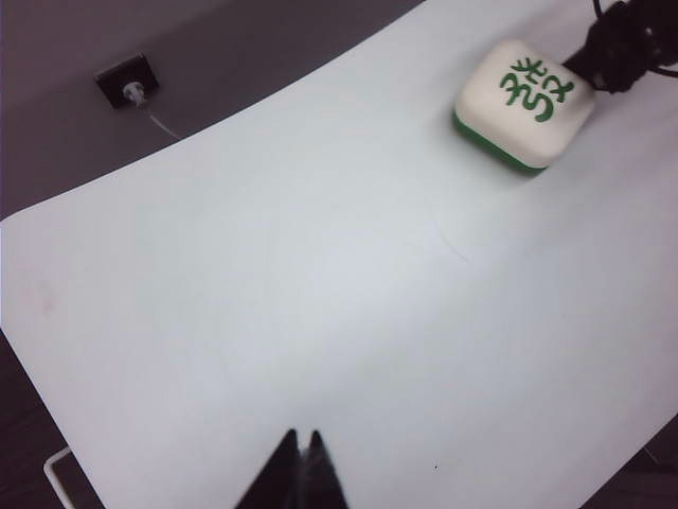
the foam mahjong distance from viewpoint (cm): 42
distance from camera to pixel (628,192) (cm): 45
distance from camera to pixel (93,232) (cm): 41
